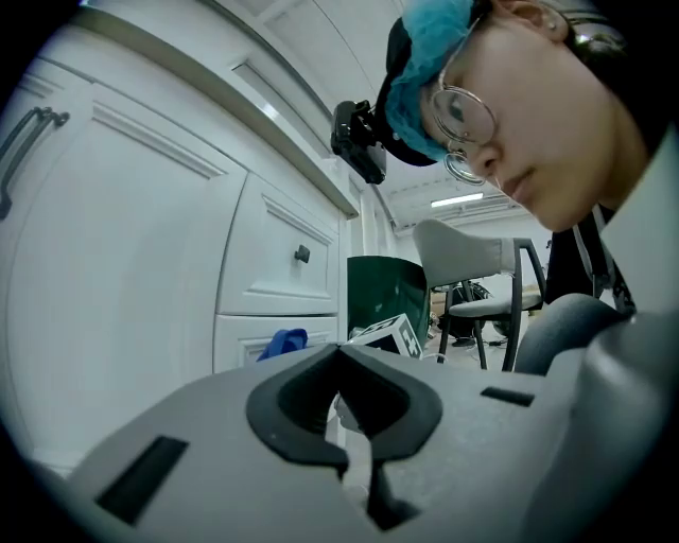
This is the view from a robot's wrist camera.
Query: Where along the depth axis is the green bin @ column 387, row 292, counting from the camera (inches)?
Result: The z-distance from the camera to the green bin @ column 387, row 292 is 29.6in.
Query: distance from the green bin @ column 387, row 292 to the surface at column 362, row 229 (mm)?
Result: The distance from the green bin @ column 387, row 292 to the surface at column 362, row 229 is 2028mm.
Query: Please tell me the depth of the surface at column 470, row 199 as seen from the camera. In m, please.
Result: The surface at column 470, row 199 lies at roughly 2.939m from the camera.
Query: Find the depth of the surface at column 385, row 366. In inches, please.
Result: The z-distance from the camera to the surface at column 385, row 366 is 2.9in.
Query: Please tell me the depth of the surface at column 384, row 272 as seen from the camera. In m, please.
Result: The distance between the lens and the surface at column 384, row 272 is 0.754m.
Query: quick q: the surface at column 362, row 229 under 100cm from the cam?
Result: no
